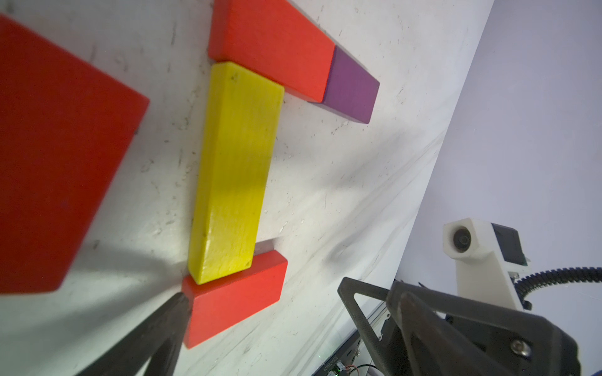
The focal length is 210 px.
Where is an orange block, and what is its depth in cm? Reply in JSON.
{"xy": [264, 37], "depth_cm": 8.3}
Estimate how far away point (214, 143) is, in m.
0.084
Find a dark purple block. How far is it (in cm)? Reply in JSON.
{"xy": [352, 88], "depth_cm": 13.2}
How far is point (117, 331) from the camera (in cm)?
9.1
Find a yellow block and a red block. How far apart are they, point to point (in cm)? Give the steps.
Yellow block: pixel (245, 97), depth ≈ 8.5 cm
Red block: pixel (230, 298), depth ≈ 11.2 cm
Difference across the image ≈ 9.0 cm
Depth difference = 11.2 − 8.5 = 2.7 cm
Straight-line distance = √(difference across the image² + depth difference²) = √(9.0² + 2.7²) = 9.4 cm
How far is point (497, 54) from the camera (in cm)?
40.0
